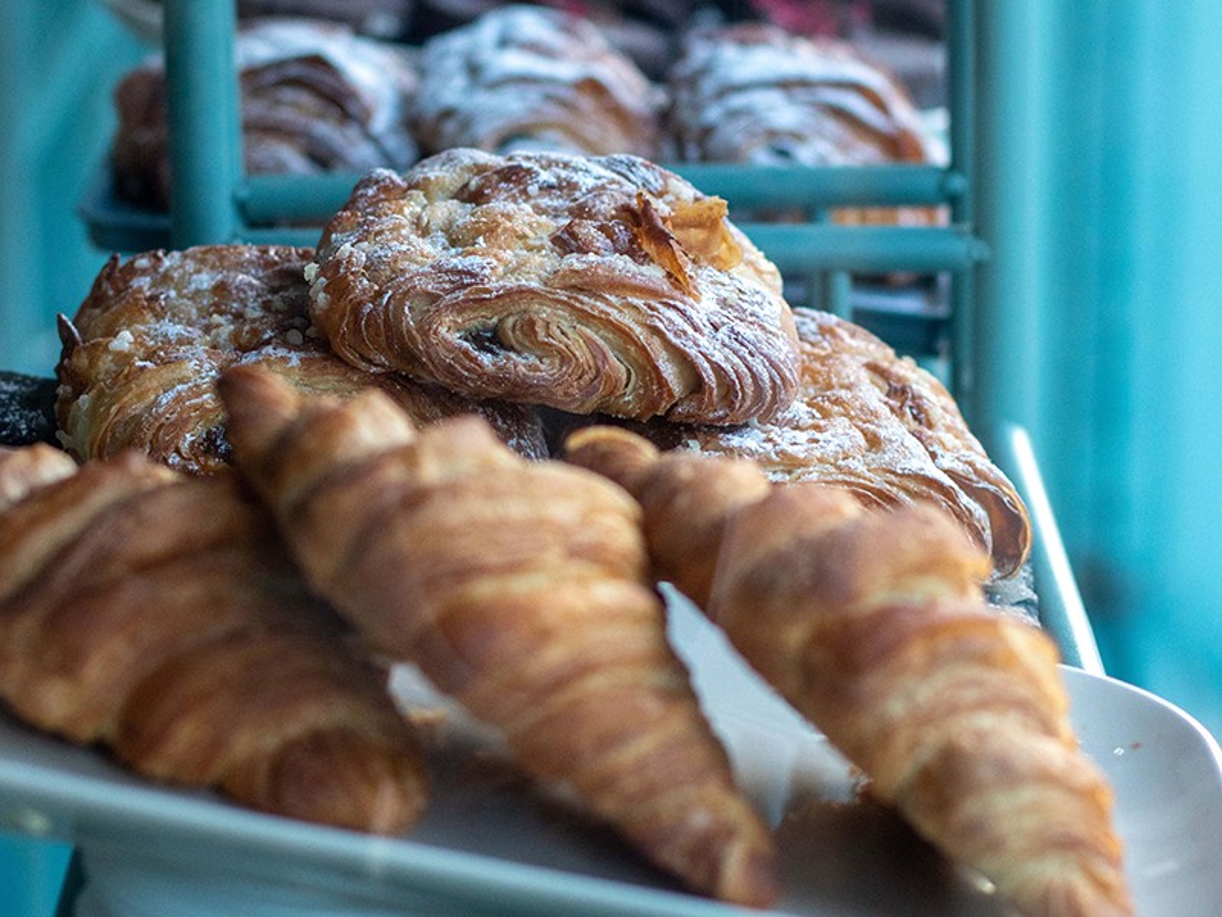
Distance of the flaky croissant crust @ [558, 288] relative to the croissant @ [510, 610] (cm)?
22.9 centimetres

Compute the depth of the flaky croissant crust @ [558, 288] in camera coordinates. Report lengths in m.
0.583 metres

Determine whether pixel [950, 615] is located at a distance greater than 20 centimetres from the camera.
yes

